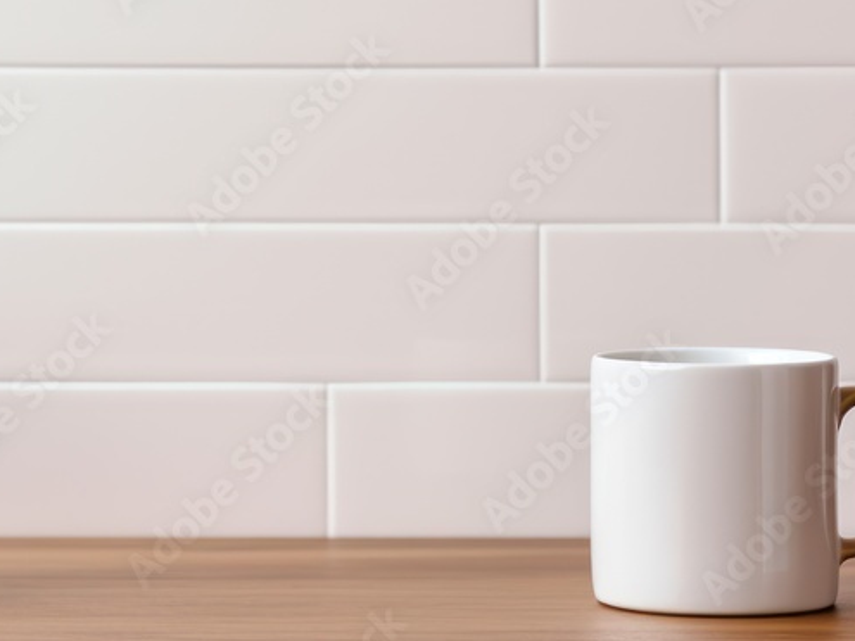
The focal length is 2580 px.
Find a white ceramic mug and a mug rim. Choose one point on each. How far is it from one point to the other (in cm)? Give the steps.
White ceramic mug: pixel (726, 479), depth: about 88.3 cm
Mug rim: pixel (717, 356), depth: about 95.8 cm
Difference across the image: about 4.2 cm
Depth difference = 95.8 - 88.3 = 7.5 cm
Distance = sqrt(difference across the image^2 + depth difference^2) = sqrt(4.2^2 + 7.5^2) = 8.6 cm
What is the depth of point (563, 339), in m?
1.078
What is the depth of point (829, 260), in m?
1.077
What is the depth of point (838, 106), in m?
1.077
